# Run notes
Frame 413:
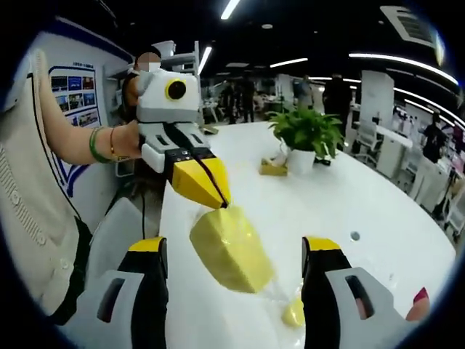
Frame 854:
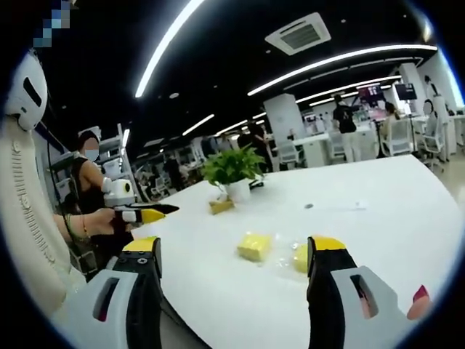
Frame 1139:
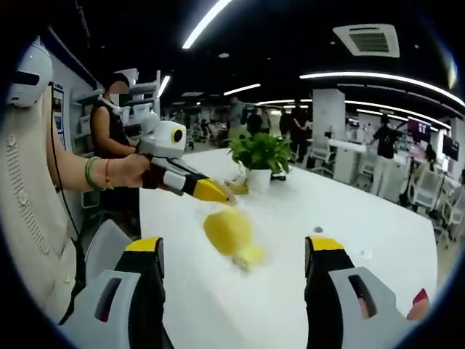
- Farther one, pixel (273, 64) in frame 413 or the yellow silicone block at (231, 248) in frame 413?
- pixel (273, 64) in frame 413
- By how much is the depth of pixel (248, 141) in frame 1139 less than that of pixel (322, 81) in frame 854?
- 12.0 feet
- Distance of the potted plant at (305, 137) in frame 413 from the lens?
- 1.8 feet
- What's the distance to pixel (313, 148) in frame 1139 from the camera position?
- 10.6 feet
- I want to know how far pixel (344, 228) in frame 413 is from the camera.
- 1.3 feet
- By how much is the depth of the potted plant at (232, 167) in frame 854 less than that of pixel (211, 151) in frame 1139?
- 3.7 feet
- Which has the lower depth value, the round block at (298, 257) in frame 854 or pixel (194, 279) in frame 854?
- the round block at (298, 257) in frame 854
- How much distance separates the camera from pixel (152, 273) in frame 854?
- 0.2 feet
